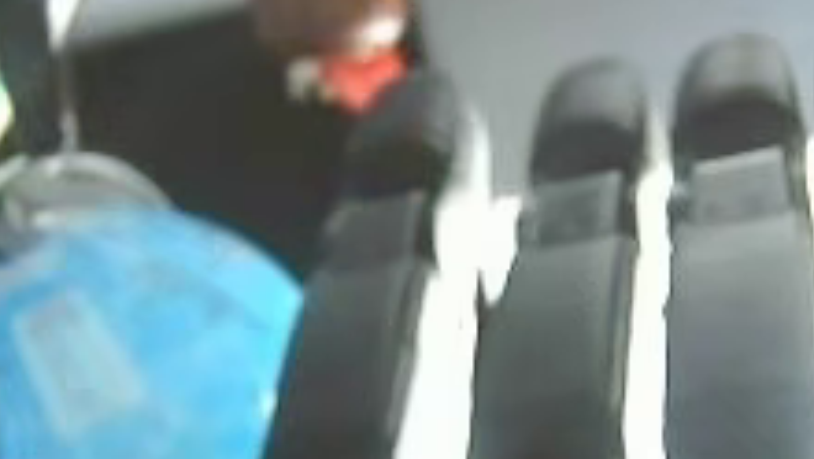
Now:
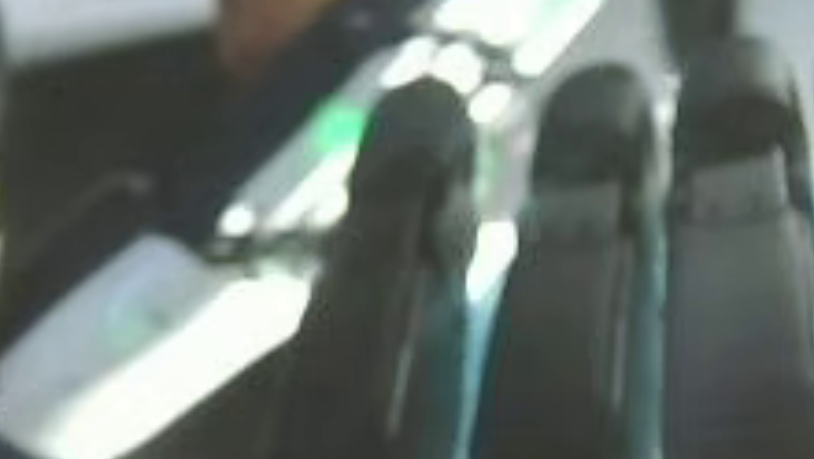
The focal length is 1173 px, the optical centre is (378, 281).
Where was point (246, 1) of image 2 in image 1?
out of view
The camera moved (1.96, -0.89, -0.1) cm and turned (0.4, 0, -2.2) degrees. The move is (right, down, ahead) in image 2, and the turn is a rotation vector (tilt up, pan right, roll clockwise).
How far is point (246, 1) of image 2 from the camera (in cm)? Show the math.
Match in image 1: out of view, so can't triangulate
Estimated depth ≈ 44.9 cm
